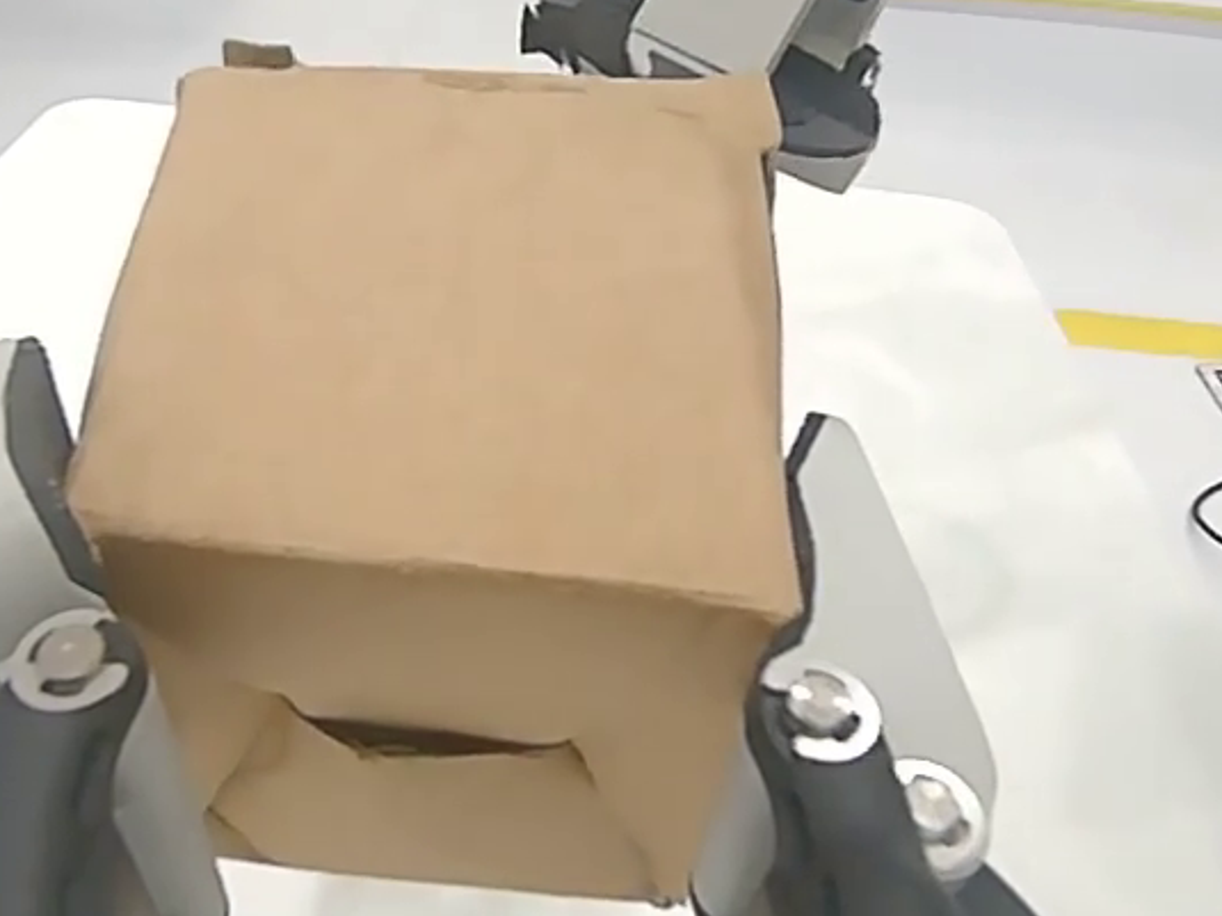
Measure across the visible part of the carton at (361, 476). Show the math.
Actual span ≈ 6.5 cm
Endpoints: (74, 465), (784, 493)
Span in pixels = √((784 - 74)² + (493 - 465)²) = 711 px
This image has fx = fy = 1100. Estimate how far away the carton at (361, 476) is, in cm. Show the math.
Depth = focal length · actual span / span in pixels = 1100 · 6.5 / 711 = 10.1 cm
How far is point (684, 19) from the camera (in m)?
0.162
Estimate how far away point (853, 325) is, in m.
0.551
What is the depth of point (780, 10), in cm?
16.1
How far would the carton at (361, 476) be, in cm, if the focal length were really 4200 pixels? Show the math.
Depth = focal length · actual span / span in pixels = 4200 · 6.5 / 711 = 38.4 cm
